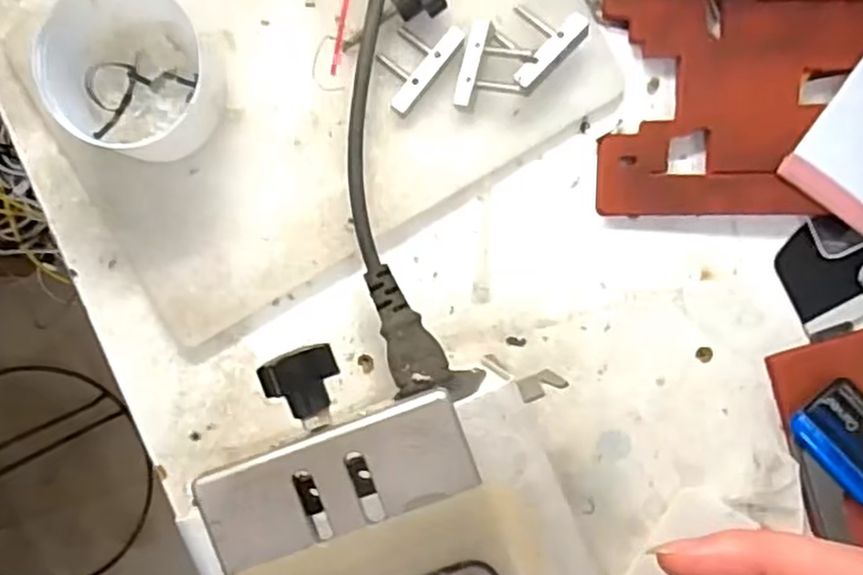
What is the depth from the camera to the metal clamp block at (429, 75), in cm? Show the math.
Edge pixels: (402, 27), (402, 116)
True size parallel to the image plane ≈ 4.0 cm
Apparent size = 116 - 27 = 89 px
Focal length ≈ 720 px
Depth = focal length × true size / apparent size = 720 × 4.0 / 89 = 32.4 cm
